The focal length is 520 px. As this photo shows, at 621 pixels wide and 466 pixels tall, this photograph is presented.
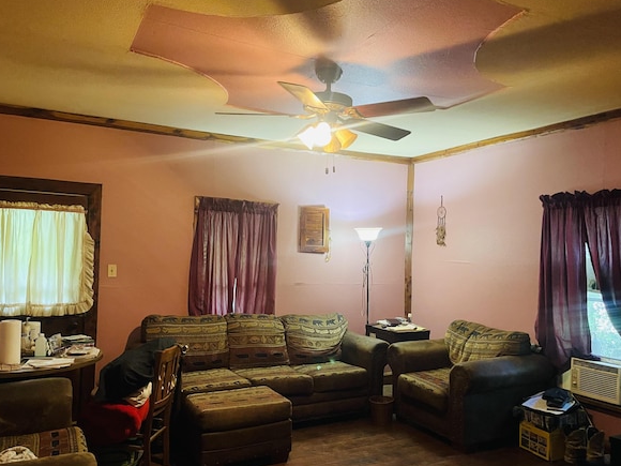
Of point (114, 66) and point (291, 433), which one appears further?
point (291, 433)

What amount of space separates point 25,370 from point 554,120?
425 centimetres

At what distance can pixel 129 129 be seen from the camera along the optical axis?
15.3ft

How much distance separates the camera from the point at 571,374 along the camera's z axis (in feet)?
13.3

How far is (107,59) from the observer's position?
3092mm

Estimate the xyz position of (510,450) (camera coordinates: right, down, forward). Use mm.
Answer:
(1529, 1664, 3914)

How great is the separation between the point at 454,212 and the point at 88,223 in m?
3.57

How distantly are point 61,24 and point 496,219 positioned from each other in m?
3.91

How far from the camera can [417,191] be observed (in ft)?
19.7

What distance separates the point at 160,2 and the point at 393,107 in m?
1.36

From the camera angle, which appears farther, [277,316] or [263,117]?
[277,316]

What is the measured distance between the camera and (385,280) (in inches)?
235

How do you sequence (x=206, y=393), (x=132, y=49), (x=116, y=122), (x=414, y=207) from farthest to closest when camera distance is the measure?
(x=414, y=207) > (x=116, y=122) > (x=206, y=393) > (x=132, y=49)

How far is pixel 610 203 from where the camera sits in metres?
3.85

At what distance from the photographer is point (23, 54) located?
3.05m

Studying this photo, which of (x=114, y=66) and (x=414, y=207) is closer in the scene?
(x=114, y=66)

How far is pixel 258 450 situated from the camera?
3510 mm

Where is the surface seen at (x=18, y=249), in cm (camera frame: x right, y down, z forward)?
(-236, 13, 421)

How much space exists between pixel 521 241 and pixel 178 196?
319 centimetres

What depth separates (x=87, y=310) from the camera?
14.5 feet

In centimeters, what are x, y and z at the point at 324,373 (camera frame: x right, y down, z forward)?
(13, 122, 446)

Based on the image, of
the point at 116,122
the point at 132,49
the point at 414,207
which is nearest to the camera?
the point at 132,49

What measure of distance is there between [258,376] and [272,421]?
28.2 inches
